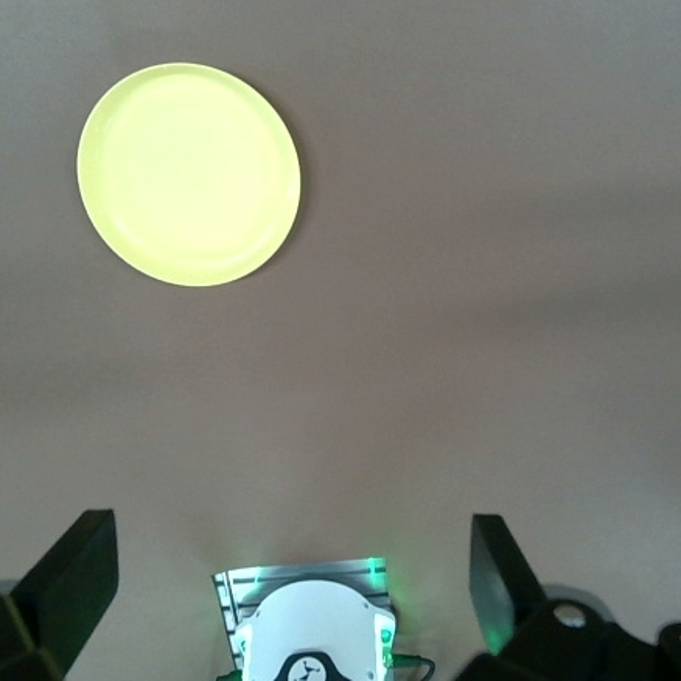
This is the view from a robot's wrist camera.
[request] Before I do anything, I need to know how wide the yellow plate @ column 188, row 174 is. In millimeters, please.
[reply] I'd say 184 mm.
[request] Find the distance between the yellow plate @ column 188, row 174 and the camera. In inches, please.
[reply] Roughly 20.0 in.
